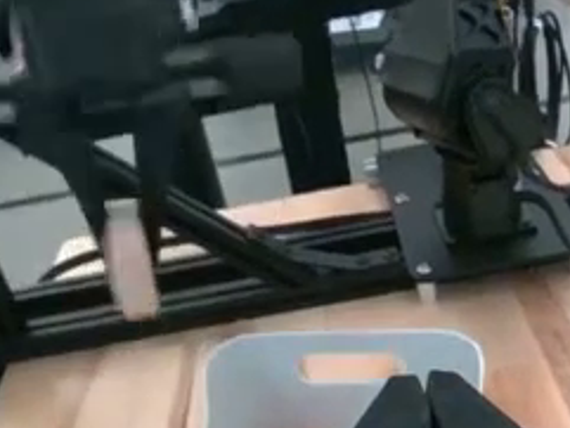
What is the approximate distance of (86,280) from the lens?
0.608 metres

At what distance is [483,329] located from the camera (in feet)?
1.583

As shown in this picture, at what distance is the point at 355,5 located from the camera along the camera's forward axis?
2.894 feet

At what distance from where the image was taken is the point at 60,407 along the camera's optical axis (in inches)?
20.00

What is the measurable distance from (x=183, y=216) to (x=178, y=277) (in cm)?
9.0

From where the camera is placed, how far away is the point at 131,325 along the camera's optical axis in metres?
0.554

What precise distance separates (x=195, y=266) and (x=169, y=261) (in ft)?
0.089

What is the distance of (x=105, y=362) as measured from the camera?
54.4cm

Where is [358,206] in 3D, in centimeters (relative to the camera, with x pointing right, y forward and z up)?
(6.4, 65.9, 0.5)

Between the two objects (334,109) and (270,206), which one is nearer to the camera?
(270,206)

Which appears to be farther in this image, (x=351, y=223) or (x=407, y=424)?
(x=351, y=223)

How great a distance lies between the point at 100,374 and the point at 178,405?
7.9 centimetres

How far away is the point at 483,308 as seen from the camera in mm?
503

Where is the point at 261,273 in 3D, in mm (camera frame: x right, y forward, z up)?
(-16, 539, -42)

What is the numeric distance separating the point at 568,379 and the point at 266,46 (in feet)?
0.826

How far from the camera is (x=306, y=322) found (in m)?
0.534

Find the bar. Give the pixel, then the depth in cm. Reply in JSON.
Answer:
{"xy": [131, 256], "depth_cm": 37.6}

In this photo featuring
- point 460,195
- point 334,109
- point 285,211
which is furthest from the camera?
point 334,109
